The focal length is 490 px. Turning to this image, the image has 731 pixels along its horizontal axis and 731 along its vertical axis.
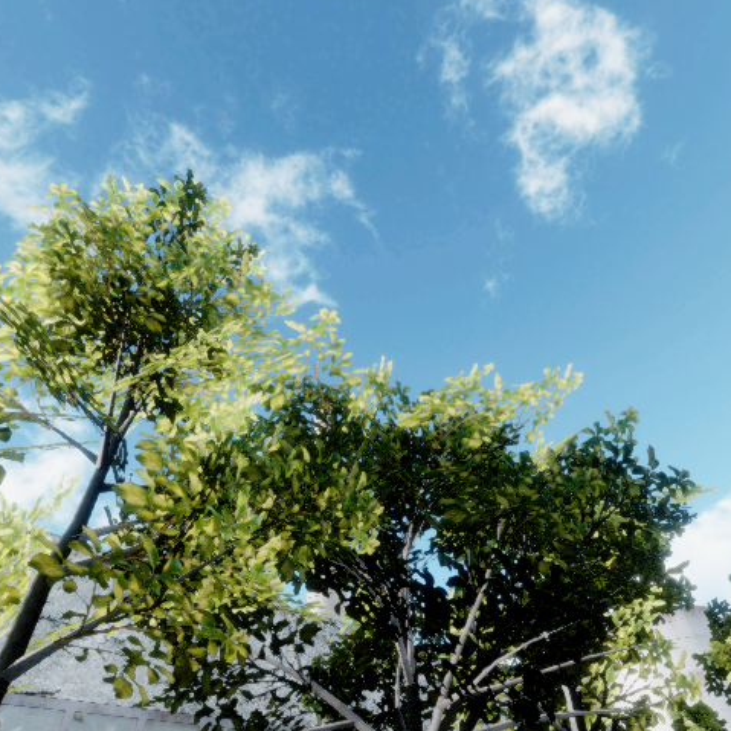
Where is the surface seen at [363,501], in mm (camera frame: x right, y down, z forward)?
(4, 1583, 5472)

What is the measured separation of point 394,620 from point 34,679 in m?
6.73

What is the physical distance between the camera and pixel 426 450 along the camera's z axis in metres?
5.89

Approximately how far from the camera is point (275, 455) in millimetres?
4470

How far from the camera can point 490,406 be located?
566 cm

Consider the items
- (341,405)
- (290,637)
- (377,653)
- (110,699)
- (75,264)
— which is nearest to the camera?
(75,264)

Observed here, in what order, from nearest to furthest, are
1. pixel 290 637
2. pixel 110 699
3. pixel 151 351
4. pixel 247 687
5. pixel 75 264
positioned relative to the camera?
pixel 75 264
pixel 151 351
pixel 290 637
pixel 110 699
pixel 247 687

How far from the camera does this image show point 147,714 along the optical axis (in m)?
9.27

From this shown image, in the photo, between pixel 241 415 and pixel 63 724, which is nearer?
pixel 241 415

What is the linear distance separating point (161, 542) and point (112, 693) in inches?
269

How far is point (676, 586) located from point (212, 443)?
610 centimetres

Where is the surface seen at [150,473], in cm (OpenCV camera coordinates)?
(-197, 104, 463)

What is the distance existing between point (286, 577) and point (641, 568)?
9229mm

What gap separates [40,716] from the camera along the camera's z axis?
47.2 ft

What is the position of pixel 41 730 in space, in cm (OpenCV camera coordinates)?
(-1003, 1149, 1527)

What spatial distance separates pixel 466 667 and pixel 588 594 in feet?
16.0

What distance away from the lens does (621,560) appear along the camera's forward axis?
5.86 metres

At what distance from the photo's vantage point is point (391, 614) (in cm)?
575

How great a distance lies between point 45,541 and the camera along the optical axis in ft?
11.2

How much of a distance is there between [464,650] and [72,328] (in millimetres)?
5901

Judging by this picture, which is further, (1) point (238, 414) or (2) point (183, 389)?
(1) point (238, 414)

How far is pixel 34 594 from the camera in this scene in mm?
3918

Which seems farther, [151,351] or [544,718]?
[544,718]
